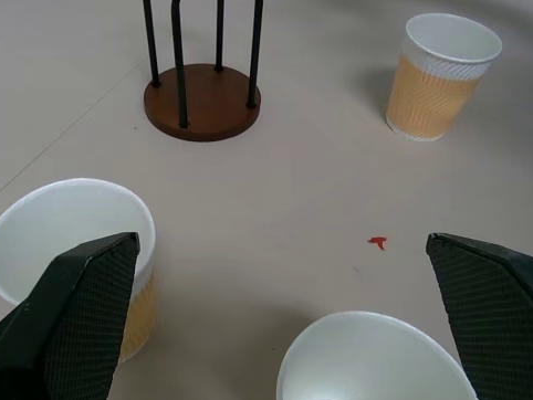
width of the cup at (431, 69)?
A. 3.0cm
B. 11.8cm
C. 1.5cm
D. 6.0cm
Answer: D.
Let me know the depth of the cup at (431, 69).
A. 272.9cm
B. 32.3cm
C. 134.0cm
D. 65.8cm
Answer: B.
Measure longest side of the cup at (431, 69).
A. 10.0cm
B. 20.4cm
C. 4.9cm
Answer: A.
